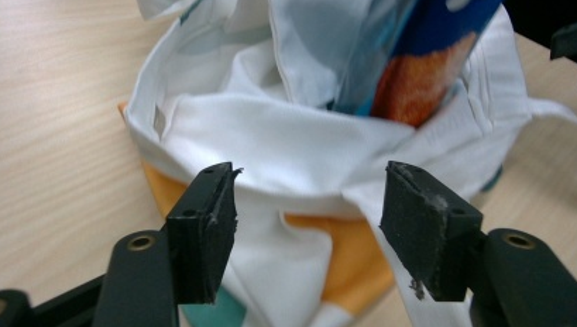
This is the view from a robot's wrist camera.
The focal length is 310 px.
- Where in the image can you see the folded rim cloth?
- (291, 143)
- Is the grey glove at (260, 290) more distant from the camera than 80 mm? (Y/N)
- I can't tell, because I don't see any grey glove.
